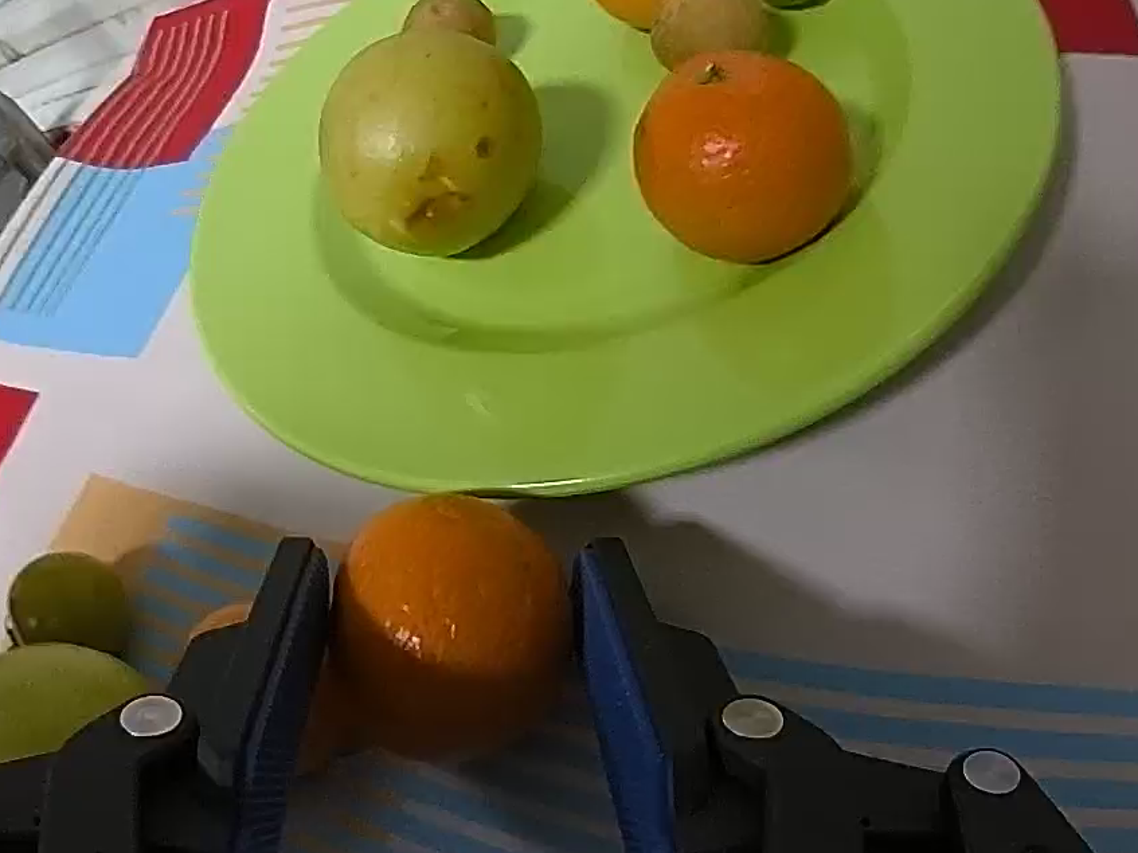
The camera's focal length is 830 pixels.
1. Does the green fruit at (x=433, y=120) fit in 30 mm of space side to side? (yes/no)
no
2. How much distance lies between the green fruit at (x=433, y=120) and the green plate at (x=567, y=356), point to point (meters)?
Somewhere around 0.053 m.
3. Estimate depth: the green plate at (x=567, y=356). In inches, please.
6.0 in from the camera.
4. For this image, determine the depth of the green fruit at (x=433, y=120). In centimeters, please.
16.0 cm.
